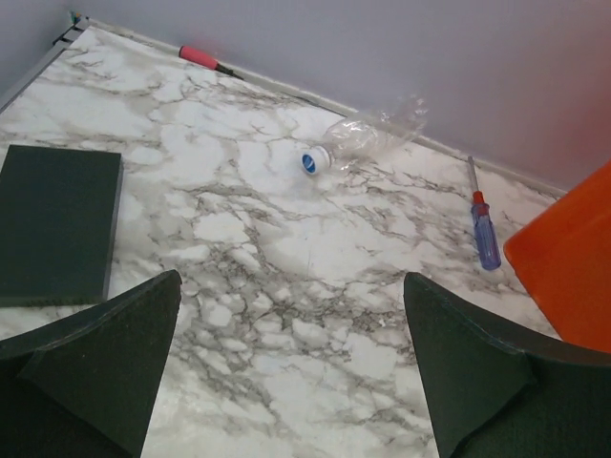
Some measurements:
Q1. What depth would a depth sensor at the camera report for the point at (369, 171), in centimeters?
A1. 51.8 centimetres

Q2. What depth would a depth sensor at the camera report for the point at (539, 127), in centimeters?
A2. 55.0 centimetres

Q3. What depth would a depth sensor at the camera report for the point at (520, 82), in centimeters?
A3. 50.3 centimetres

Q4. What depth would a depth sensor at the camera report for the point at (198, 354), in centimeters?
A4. 33.6 centimetres

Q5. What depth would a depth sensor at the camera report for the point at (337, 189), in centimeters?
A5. 48.4 centimetres

